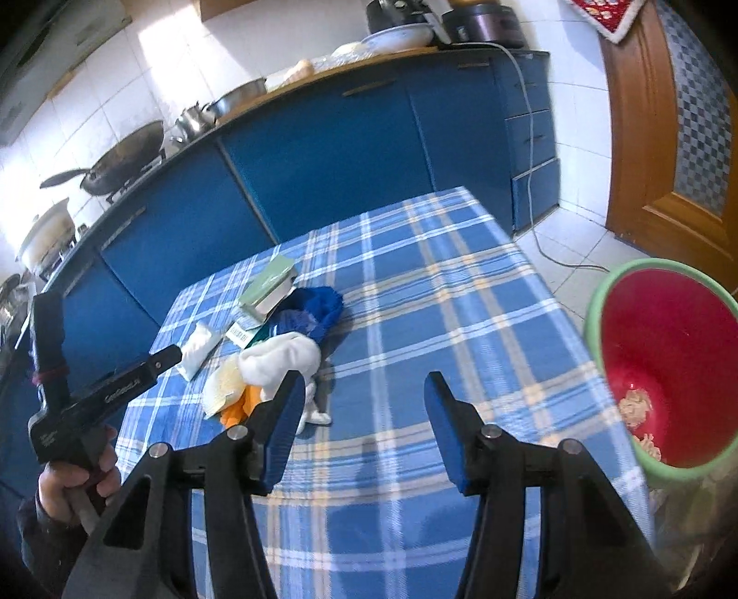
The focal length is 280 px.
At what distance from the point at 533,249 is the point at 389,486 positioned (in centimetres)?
114.6

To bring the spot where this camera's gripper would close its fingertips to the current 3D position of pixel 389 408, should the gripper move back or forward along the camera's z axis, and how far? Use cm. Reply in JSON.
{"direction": "forward", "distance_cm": 6.4}

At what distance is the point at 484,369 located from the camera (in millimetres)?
187

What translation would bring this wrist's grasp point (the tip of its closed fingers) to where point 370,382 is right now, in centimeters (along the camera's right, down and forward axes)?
(0.3, 2.4, 8.5)

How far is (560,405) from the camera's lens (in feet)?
0.472

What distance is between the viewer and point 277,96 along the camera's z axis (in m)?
0.455

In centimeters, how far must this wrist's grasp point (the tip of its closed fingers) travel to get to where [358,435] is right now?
8.0

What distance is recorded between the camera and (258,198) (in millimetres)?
571

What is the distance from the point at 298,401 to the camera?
0.108 m

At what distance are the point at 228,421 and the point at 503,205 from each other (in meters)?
1.095

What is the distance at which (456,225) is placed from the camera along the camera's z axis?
322 mm

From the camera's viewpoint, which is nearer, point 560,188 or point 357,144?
point 357,144

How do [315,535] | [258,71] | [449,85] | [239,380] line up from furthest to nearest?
1. [258,71]
2. [449,85]
3. [239,380]
4. [315,535]

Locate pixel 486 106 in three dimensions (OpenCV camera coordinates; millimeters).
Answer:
(388, -637, 685)

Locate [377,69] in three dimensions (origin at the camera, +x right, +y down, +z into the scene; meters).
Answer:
(0.030, -0.570, 0.510)

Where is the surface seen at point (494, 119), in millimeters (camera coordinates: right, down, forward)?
(430, -617, 723)

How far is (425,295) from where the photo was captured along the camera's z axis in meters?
0.259

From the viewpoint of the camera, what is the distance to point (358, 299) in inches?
11.35

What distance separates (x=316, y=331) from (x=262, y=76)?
1.083 metres

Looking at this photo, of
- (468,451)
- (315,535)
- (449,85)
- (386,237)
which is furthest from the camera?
(449,85)

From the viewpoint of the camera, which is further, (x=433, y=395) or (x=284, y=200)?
(x=284, y=200)

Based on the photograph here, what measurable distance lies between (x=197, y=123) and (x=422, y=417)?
1036mm

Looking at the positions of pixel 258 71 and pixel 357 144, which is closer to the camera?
pixel 357 144

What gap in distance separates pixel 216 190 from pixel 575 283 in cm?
115.4

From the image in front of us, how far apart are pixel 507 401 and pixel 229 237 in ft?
2.053

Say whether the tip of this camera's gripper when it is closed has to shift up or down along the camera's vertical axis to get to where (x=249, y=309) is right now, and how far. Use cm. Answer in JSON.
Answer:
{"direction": "up", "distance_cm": 3.2}

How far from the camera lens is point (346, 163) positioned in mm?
620
